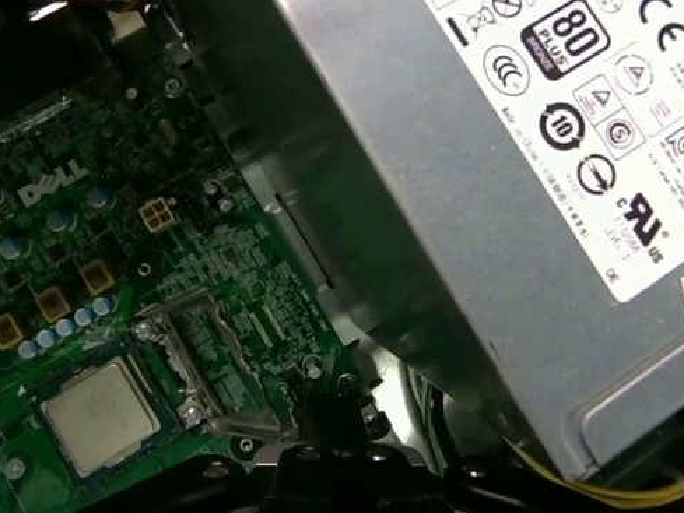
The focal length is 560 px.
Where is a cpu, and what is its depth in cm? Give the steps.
Location: (104, 415)
Edge pixels: (59, 443), (143, 393)
Span in pixels = √((143 − 59)² + (443 − 393)²) = 98 px
Physical span ≈ 3.4 cm
Distance = focal length × physical span ÷ span in pixels = 560 × 3.4 ÷ 98 = 19.4 cm
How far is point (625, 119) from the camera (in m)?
0.079
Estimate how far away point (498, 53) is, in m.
0.079
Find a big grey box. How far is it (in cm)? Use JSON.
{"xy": [522, 122], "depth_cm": 7.8}
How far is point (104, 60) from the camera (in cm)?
18.8
